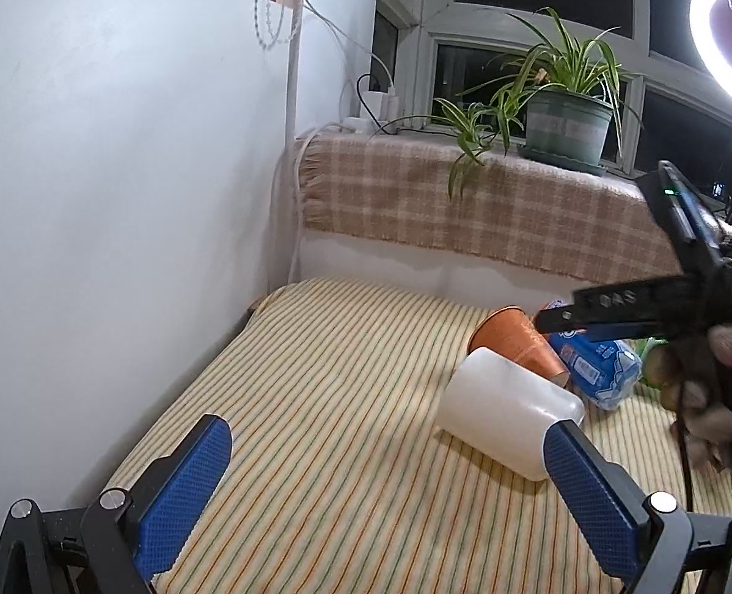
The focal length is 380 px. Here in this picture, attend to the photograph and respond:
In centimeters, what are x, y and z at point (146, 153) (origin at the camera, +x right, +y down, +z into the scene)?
(-19.8, -13.0, 27.9)

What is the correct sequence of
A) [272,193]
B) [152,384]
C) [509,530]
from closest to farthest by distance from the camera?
[509,530] < [152,384] < [272,193]

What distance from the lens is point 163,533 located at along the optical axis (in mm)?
63

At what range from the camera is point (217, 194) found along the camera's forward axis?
1.289ft

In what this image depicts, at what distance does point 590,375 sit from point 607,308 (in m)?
0.16

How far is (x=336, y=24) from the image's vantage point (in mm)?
505

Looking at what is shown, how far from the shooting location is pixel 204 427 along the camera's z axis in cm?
9.4

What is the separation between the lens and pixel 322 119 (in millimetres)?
561

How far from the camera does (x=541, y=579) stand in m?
0.17

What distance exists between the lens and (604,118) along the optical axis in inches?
16.95

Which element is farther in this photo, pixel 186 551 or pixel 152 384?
pixel 152 384

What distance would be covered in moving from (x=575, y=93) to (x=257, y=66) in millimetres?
426

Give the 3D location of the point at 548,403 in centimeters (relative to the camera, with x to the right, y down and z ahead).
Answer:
(12.3, 7.2, 22.6)

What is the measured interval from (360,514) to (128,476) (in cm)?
18.1

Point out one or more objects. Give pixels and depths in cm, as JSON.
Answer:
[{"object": "white cup", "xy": [505, 409], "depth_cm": 23.4}, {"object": "potted plant", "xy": [566, 117], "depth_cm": 44.1}, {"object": "white wall", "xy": [76, 232], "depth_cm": 22.8}, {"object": "orange cup", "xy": [517, 340], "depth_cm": 31.3}, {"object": "cloth-covered ledge", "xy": [505, 216], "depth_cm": 44.5}]

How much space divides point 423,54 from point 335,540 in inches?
48.75

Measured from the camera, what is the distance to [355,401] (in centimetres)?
31.9
